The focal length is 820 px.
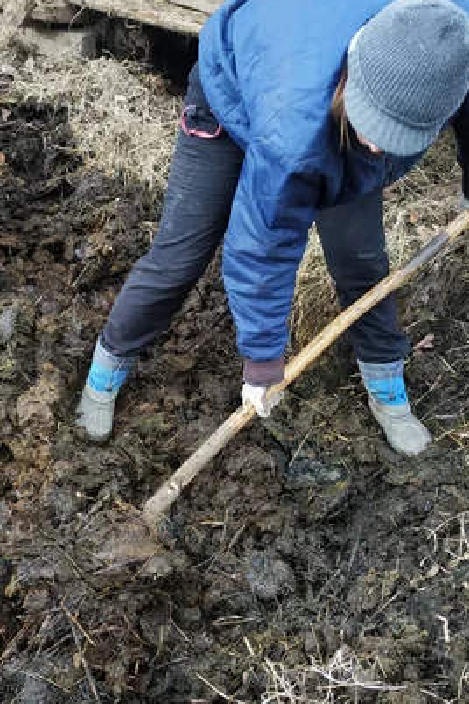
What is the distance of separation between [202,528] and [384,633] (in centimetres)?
70

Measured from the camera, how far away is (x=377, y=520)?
8.98 ft

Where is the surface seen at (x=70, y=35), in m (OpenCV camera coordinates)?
(-0.93, -1.80, 4.78)

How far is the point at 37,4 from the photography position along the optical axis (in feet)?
15.4

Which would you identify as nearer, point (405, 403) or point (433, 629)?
point (433, 629)

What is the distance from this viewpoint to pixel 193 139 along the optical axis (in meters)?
2.56

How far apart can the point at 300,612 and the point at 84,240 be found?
6.57 ft

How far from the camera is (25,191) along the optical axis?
12.9 feet

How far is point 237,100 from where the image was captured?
89.2 inches

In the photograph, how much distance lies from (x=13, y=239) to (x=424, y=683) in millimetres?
2545

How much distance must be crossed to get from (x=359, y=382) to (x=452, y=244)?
749 millimetres

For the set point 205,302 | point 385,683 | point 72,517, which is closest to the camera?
point 385,683

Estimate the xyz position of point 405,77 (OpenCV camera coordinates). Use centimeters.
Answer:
(36, -57, 174)

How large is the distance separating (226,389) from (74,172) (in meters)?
1.58

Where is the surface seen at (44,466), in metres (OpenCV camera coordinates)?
(-0.63, 0.38, 2.72)

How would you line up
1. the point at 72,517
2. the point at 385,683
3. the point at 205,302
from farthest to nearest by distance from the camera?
the point at 205,302, the point at 72,517, the point at 385,683

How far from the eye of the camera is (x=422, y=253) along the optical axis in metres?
2.75

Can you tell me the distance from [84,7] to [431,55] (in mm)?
3528

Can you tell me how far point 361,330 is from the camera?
2.89 metres

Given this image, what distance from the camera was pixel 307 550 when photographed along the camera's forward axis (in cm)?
265

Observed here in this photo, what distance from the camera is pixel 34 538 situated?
244cm

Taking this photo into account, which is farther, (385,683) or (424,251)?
(424,251)

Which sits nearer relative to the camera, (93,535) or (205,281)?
(93,535)
